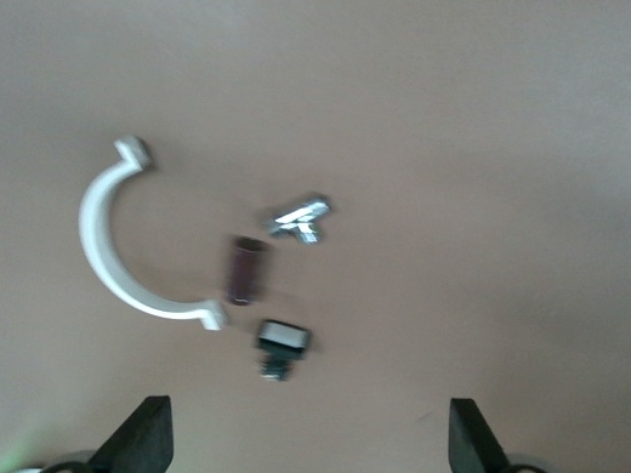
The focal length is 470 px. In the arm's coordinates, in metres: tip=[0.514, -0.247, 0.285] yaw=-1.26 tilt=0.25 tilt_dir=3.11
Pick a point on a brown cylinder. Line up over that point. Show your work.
Brown cylinder: at (245, 269)
Spot straight below the gripper: (354, 214)
Offset right in the image ≈ -0.102 m
Offset up in the image ≈ -0.050 m
Image right, in the arm's axes = (cos(yaw), sin(yaw)) = (cos(-1.26), sin(-1.26)) = (0.306, -0.952)
Image up, in the arm's axes = (-sin(yaw), cos(yaw)) = (0.952, 0.306)
Move = offset right · image right + offset up · image up = -0.102 · (0.306, -0.952) + (-0.050) · (0.952, 0.306) = (-0.079, 0.082) m
Target = tip + move = (0.514, -0.247) + (-0.079, 0.082) = (0.435, -0.165) m
Distance to move = √((-0.079)² + 0.082²) = 0.114 m
Lined up already (within 0.02 m)? 0.114 ≥ 0.02, so no
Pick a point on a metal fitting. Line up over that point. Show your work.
Metal fitting: at (300, 220)
Spot straight below the gripper: (354, 214)
Offset right in the image ≈ -0.049 m
Offset up in the image ≈ -0.002 m
Image right, in the arm's axes = (cos(yaw), sin(yaw)) = (cos(-1.26), sin(-1.26)) = (0.306, -0.952)
Image up, in the arm's axes = (-sin(yaw), cos(yaw)) = (0.952, 0.306)
Move = offset right · image right + offset up · image up = -0.049 · (0.306, -0.952) + (-0.002) · (0.952, 0.306) = (-0.017, 0.046) m
Target = tip + move = (0.514, -0.247) + (-0.017, 0.046) = (0.497, -0.201) m
Distance to move = √((-0.017)² + 0.046²) = 0.049 m
Lined up already (within 0.02 m)? 0.049 ≥ 0.02, so no
